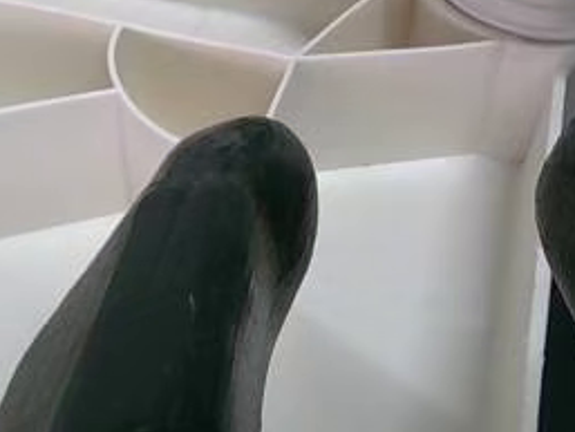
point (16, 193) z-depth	181 millimeters
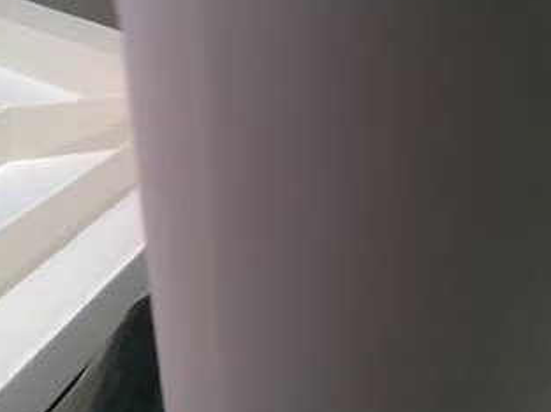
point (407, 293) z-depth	49 millimeters
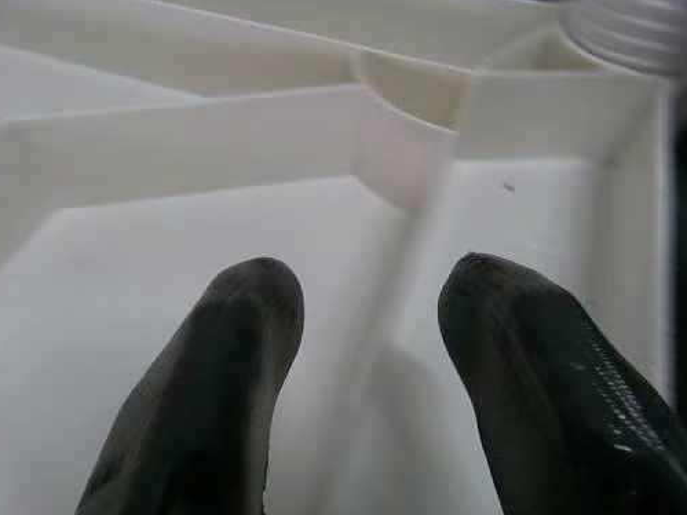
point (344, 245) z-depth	175 millimeters
